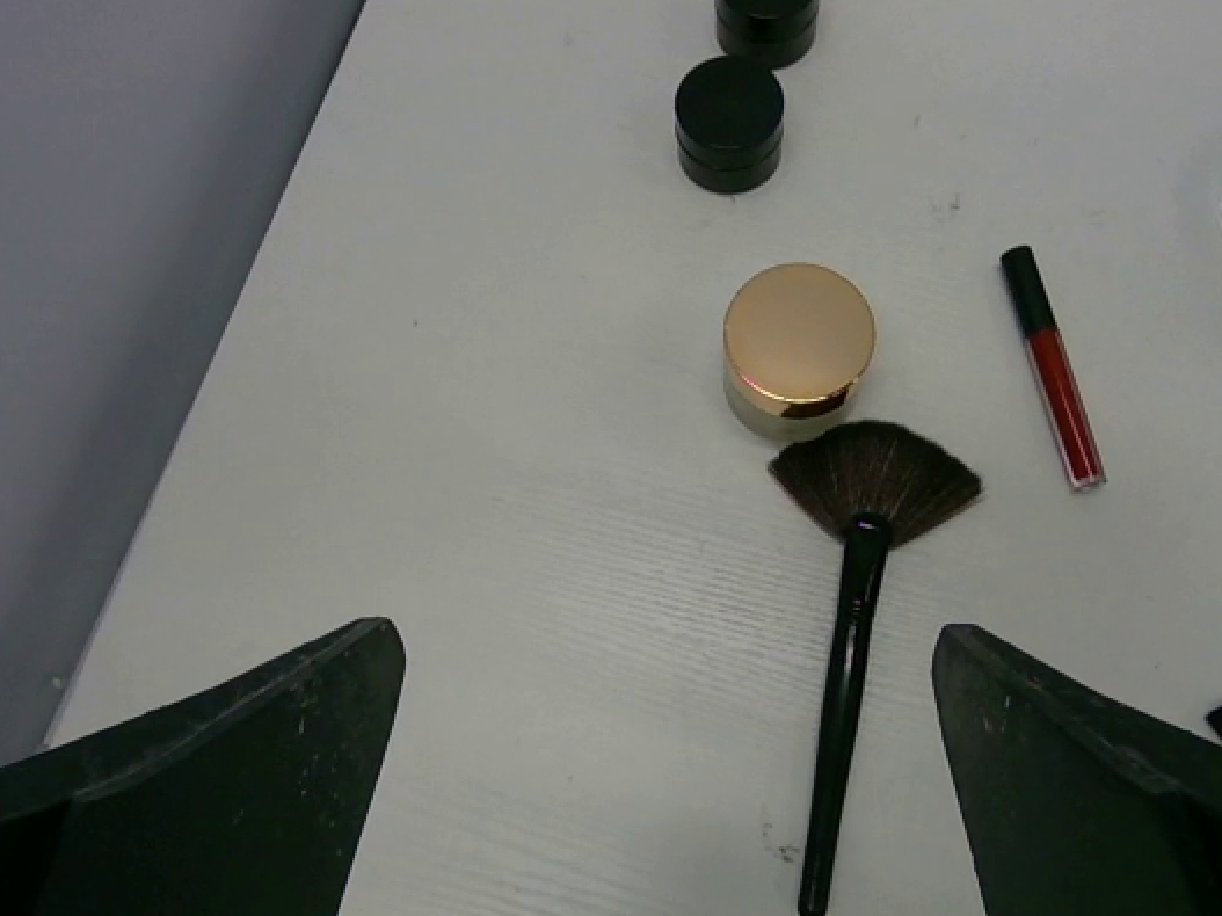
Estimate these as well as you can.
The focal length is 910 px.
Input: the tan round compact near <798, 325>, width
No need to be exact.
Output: 2in
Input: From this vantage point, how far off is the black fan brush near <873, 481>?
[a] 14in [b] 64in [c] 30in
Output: [a] 14in
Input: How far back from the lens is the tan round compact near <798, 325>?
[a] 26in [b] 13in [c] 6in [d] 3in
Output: [b] 13in
